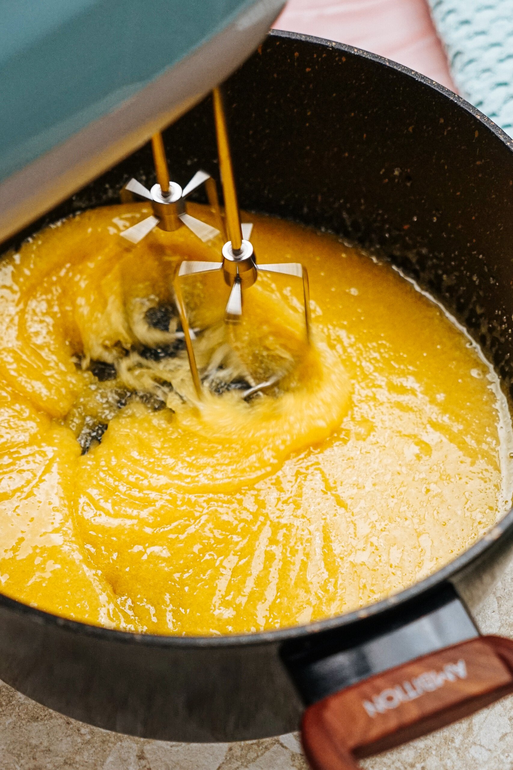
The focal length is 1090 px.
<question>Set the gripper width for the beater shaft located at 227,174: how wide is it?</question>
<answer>~4 millimetres</answer>
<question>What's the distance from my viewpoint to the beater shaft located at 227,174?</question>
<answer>~422 millimetres</answer>
